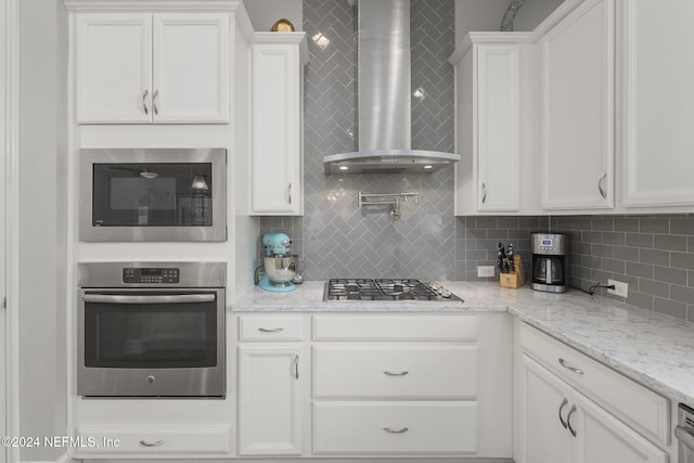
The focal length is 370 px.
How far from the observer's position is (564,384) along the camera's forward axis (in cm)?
148

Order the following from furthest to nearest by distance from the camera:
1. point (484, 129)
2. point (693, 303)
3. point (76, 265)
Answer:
point (484, 129) → point (76, 265) → point (693, 303)

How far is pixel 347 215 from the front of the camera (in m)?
2.62

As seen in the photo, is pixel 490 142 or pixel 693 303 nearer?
pixel 693 303

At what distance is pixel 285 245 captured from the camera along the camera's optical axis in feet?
7.64

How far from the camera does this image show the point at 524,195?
7.47ft

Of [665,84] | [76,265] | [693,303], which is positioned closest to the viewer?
[665,84]

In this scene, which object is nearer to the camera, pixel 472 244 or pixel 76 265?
pixel 76 265

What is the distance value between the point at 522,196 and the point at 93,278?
7.96ft

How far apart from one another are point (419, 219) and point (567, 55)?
1.25m

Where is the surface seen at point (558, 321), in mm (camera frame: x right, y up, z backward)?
(919, -390, -1621)

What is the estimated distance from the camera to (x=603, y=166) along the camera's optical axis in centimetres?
166

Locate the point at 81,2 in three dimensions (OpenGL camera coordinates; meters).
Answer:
(-1.33, 1.15, -1.88)

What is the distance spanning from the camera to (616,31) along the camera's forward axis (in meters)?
1.59

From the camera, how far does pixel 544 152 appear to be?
211 cm

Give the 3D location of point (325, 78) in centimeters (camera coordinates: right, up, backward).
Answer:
(-15, 106, -260)

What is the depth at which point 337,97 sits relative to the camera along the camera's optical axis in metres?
2.60

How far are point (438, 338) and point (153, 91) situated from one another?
76.2 inches

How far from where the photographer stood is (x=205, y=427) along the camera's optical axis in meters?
1.92

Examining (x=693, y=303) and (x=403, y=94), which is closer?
(x=693, y=303)

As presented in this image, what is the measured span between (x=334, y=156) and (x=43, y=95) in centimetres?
146

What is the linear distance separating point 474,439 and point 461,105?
201 cm

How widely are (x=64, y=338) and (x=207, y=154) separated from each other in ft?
3.87
